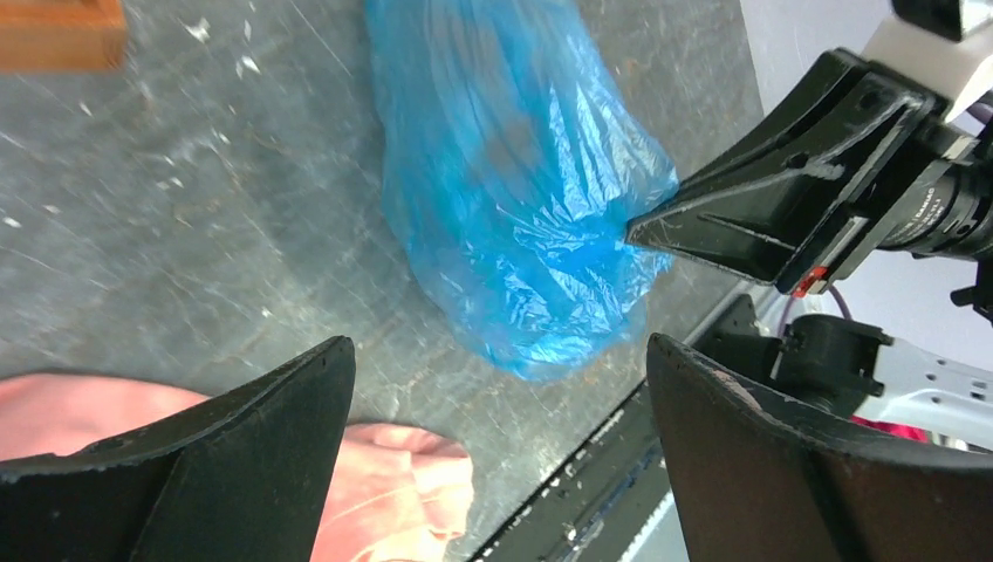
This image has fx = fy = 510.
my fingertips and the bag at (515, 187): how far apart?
3.7 in
